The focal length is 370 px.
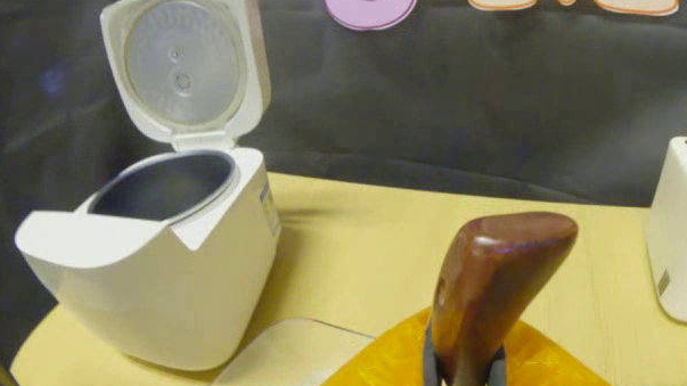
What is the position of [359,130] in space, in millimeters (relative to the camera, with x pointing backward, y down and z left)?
(-749, -145, -30)

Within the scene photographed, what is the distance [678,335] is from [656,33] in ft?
1.749

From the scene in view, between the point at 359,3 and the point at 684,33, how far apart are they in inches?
23.22

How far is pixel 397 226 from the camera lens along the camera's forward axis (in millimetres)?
545

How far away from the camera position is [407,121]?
2.284 ft

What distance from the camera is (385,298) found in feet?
1.361

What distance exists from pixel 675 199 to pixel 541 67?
35.4cm

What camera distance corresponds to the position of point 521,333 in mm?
108

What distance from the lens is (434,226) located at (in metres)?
0.529

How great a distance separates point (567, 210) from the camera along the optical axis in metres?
0.492

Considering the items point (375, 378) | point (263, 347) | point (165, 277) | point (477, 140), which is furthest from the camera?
point (477, 140)

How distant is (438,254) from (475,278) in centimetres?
40.7

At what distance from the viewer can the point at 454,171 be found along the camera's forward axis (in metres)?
0.712

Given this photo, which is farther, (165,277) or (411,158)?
(411,158)

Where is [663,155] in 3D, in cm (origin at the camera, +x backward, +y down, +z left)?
(-45.7, -6.7, -55.1)

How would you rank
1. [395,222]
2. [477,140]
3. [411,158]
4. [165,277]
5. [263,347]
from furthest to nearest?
[411,158], [477,140], [395,222], [263,347], [165,277]

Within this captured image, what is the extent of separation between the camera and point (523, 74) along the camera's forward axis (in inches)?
21.52

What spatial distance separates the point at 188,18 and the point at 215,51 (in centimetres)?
6.6

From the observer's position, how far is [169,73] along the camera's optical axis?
16.84 inches

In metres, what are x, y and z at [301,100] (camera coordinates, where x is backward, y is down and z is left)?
(-0.765, -0.218, 0.098)

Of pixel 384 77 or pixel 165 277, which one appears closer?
pixel 165 277

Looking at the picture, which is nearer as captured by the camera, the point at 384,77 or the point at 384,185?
the point at 384,77

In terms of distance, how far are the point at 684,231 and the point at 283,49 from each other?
77.8cm
